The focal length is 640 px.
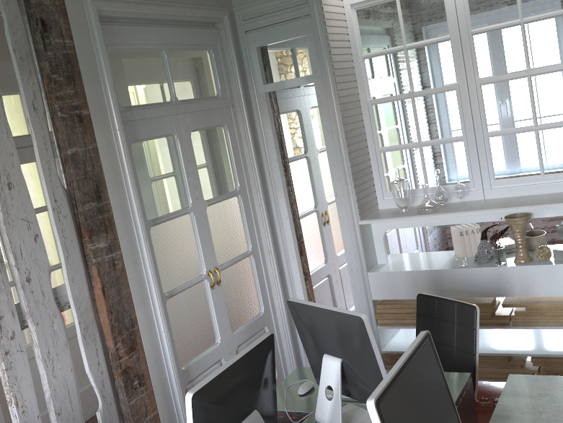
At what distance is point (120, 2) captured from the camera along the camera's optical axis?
131 inches

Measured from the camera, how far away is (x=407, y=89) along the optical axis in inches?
163

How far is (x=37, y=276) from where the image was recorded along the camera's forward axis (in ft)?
9.37

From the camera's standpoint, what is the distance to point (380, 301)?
4.32 m

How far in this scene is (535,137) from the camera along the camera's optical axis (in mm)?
3783

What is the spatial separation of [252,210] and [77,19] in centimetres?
170

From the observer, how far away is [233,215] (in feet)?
13.7

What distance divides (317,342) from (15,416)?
4.25 ft

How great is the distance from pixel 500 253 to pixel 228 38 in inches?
85.8

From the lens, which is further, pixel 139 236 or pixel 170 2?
pixel 170 2

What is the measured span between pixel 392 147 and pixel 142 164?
5.54 feet

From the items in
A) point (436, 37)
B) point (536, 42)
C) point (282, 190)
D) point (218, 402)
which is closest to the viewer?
point (218, 402)

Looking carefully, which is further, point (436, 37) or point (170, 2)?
point (436, 37)

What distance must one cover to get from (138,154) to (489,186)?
215 centimetres

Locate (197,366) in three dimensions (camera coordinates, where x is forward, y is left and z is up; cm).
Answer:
(371, 48, -88)

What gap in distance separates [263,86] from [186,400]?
272 cm

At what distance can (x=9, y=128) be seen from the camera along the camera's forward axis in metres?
2.79

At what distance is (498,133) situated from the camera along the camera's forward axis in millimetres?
3883

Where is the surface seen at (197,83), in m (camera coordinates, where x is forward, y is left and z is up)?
(3.95, 0.52, 0.79)

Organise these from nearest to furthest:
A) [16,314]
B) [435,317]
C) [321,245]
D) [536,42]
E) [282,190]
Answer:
[16,314] < [435,317] < [536,42] < [282,190] < [321,245]

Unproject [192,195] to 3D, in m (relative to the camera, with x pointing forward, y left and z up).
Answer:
(3.80, 0.52, 0.09)

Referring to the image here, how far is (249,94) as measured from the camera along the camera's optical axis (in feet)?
14.2
